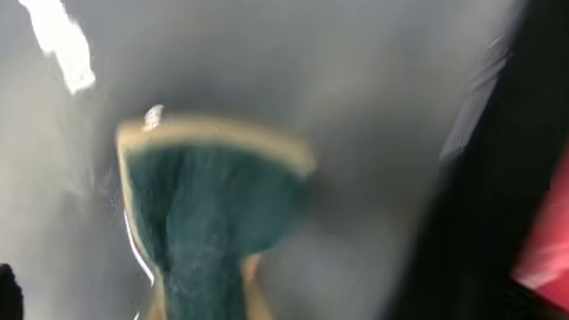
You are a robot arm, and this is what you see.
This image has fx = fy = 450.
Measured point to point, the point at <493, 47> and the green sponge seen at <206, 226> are 107mm apart.
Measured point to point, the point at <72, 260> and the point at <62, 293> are 11mm apart.
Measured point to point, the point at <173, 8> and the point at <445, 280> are 123mm apart.
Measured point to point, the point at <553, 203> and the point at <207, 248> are 117mm apart.
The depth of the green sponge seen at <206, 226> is 109mm.
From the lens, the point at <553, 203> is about 157mm away.
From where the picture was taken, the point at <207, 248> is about 110mm away.
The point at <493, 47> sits 147mm from the camera.
